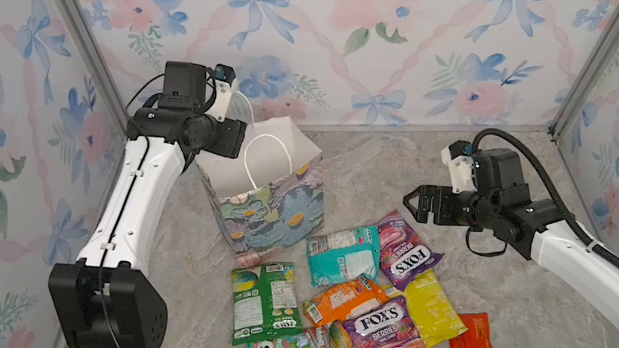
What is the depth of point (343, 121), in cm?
125.8
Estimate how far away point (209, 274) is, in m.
0.960
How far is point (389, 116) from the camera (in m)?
1.244
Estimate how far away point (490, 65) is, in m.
1.121
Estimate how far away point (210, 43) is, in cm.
106.7
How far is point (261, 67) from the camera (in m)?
1.120
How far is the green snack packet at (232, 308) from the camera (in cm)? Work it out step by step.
Opposite edges: (231, 270), (232, 346)
Physical size ≈ 15.5 cm
Size in the image = sqrt((232 - 231)^2 + (346 - 270)^2) = 76 px
Focal length ≈ 450 px
Distance from the camera = focal length * physical size / size in the image = 450 * 15.5 / 76 = 91.8 cm
